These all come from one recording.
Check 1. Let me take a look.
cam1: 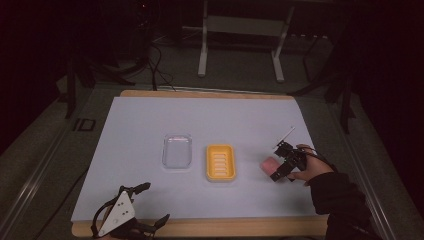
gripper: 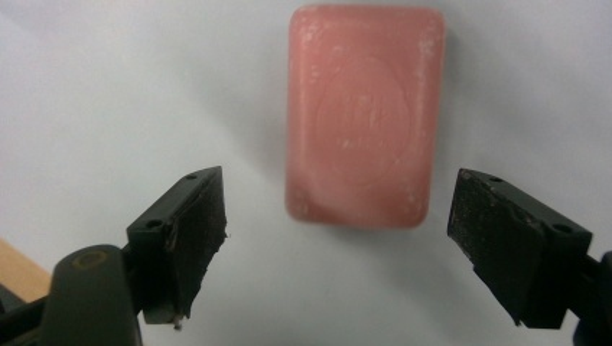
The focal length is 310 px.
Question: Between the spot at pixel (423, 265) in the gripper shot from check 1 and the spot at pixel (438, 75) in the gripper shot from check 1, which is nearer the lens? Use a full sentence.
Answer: Looking at the spot at pixel (438, 75) in the gripper shot from check 1 and the spot at pixel (423, 265) in the gripper shot from check 1, the camera sits closer to the spot at pixel (438, 75) in the gripper shot from check 1.

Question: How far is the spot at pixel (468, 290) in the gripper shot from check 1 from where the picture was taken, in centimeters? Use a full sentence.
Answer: Looking through the camera, the spot at pixel (468, 290) in the gripper shot from check 1 is about 15.0 cm away.

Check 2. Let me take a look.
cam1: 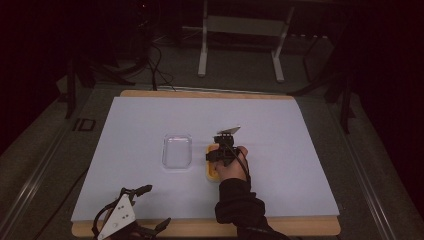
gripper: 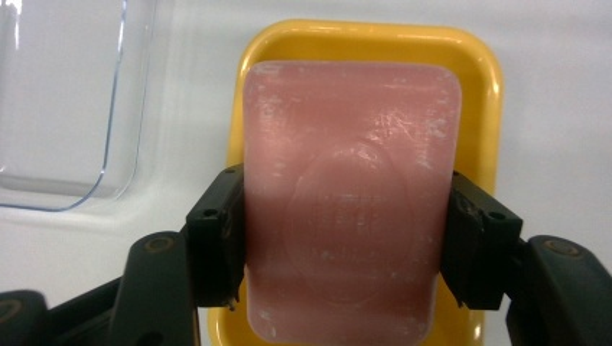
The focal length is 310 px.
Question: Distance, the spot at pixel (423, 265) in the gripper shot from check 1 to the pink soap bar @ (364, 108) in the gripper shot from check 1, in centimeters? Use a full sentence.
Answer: The spot at pixel (423, 265) in the gripper shot from check 1 and the pink soap bar @ (364, 108) in the gripper shot from check 1 are 8.6 cm apart.

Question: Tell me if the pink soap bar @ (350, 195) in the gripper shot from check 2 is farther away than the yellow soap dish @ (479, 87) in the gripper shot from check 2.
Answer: No.

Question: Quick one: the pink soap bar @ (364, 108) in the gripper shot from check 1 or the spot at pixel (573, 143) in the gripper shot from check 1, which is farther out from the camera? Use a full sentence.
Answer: Looking at the spot at pixel (573, 143) in the gripper shot from check 1 and the pink soap bar @ (364, 108) in the gripper shot from check 1, the one further back is the spot at pixel (573, 143) in the gripper shot from check 1.

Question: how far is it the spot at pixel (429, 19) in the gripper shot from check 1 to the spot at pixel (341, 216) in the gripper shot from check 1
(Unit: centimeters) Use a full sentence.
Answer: The segment joining the spot at pixel (429, 19) in the gripper shot from check 1 and the spot at pixel (341, 216) in the gripper shot from check 1 has a length of 7.5 cm.

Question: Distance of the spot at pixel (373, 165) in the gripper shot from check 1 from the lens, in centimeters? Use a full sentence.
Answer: The camera sees the spot at pixel (373, 165) in the gripper shot from check 1 at a depth of 11.2 cm.

